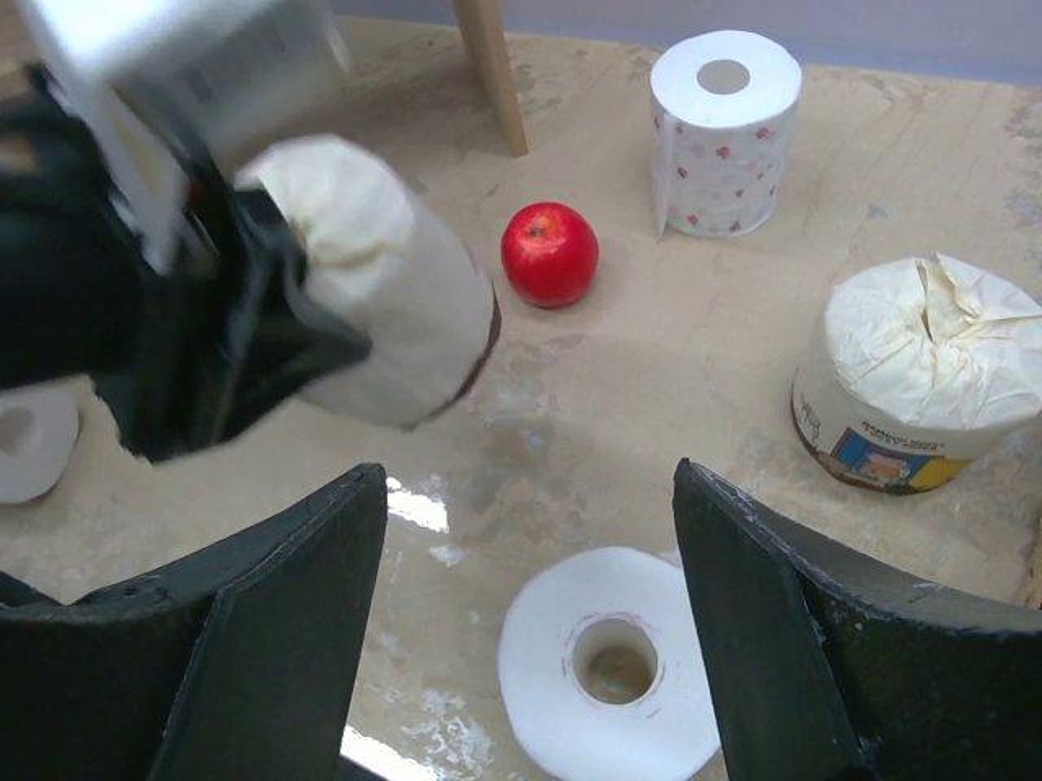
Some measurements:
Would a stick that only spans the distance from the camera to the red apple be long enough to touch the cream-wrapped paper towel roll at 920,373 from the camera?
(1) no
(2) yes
2
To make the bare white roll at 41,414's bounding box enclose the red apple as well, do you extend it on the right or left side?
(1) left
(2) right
2
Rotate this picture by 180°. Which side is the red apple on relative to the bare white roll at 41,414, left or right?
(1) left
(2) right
1
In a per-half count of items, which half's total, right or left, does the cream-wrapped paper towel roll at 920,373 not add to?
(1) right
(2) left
2
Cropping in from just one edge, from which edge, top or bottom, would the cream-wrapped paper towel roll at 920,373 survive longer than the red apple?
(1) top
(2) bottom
1
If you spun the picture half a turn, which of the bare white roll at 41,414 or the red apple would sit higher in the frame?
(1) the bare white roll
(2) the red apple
1
